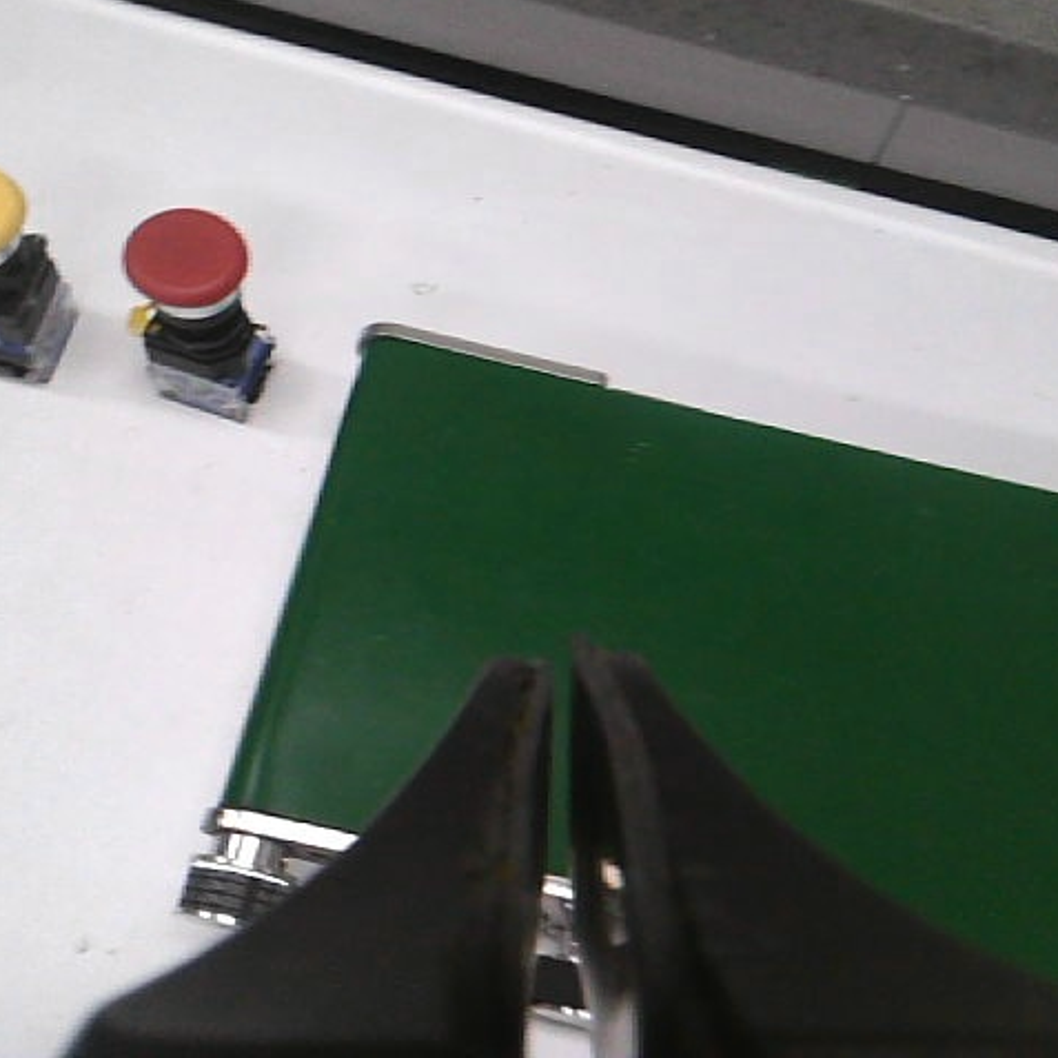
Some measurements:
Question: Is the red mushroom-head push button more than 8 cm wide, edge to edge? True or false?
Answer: False.

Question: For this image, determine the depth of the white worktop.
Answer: 35.5 cm.

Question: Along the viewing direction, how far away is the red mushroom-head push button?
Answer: 33.8 cm.

